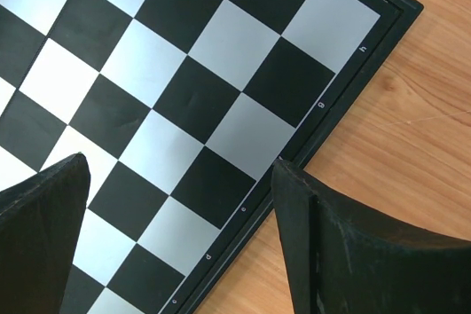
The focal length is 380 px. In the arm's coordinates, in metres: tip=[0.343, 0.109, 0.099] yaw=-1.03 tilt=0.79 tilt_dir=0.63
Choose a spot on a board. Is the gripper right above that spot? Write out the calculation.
Board: at (88, 76)
Going straight down, the gripper lands at: (194, 142)
Gap right in the picture ≈ -0.059 m
Gap up in the picture ≈ 0.037 m
Picture right, in the arm's axes = (cos(yaw), sin(yaw)) = (cos(-1.03), sin(-1.03)) = (0.515, -0.857)
Picture up, in the arm's axes = (-sin(yaw), cos(yaw)) = (0.857, 0.515)
Move = gap right · picture right + gap up · picture up = -0.059 · (0.515, -0.857) + 0.037 · (0.857, 0.515) = (0.001, 0.070) m
Target = tip + move = (0.343, 0.109) + (0.001, 0.070) = (0.344, 0.179) m
Length of the move = √(0.001² + 0.070²) = 0.070 m
Lined up (within 0.02 m)? 0.070 ≥ 0.02, so no
